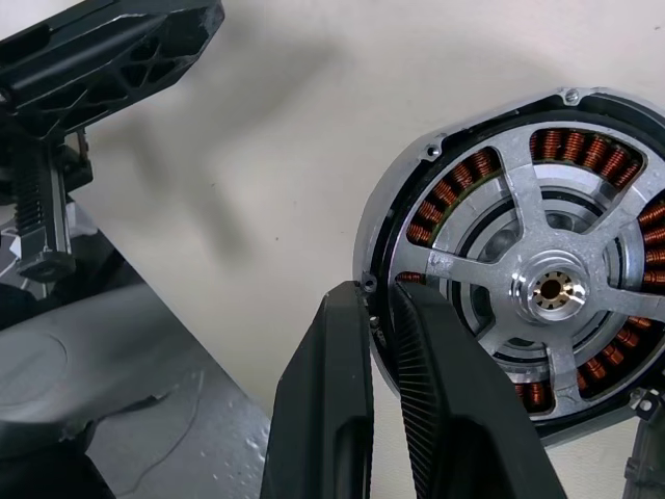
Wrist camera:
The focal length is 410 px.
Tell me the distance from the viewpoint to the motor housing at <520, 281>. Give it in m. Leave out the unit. 0.091
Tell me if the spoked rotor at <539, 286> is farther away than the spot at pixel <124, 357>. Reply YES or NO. NO
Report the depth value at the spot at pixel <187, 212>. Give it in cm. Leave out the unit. 19.2
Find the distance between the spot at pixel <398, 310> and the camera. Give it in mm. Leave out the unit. 84
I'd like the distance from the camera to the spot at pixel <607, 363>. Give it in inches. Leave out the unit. 3.8
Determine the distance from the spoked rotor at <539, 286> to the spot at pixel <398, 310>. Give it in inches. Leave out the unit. 1.3
